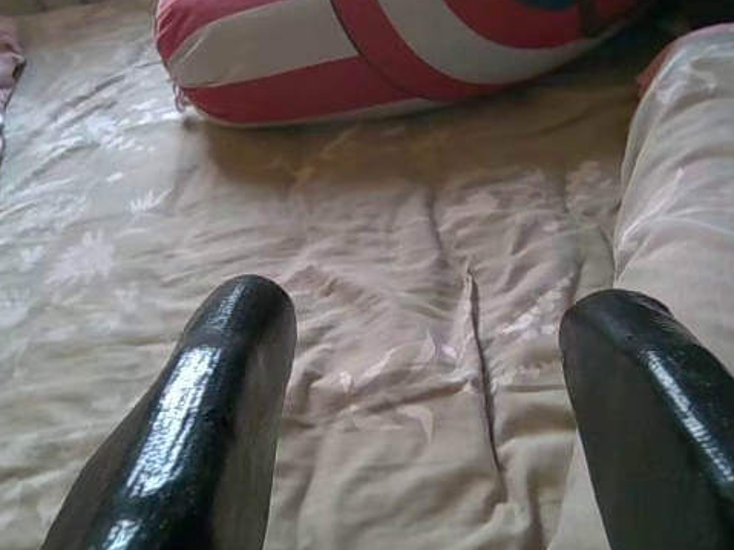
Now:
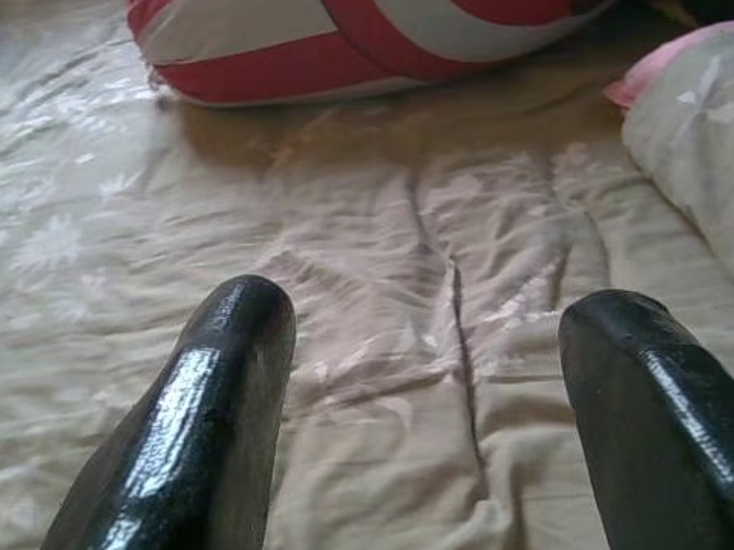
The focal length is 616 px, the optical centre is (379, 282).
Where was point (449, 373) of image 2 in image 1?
[468, 382]
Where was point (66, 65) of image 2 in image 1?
[96, 87]
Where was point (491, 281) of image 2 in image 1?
[507, 294]
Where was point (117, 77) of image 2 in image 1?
[144, 98]
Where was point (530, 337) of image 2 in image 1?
[546, 348]
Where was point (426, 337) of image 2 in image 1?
[446, 348]
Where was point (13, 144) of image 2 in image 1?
[46, 164]
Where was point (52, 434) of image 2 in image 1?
[90, 439]
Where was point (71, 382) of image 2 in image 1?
[107, 390]
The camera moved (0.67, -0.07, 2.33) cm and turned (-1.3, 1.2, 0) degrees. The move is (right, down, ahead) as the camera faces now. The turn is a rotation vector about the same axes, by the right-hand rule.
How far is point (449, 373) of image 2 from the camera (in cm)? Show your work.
Same point in image 1: (468, 382)
Lens distortion: small
Corrected for the turn = (468, 382) rotated by (1.3, -1.2, 0) degrees = (455, 367)
Parallax in x = 455 - 449 = 6 px, too small to triangulate
Depth by eye: about 44.9 cm
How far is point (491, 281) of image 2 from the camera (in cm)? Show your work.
Same point in image 1: (507, 294)
Lens distortion: small
Corrected for the turn = (507, 294) rotated by (1.3, -1.2, 0) degrees = (494, 280)
Parallax in x = 494 - 491 = 3 px, too small to triangulate
Depth by eye: about 51.7 cm
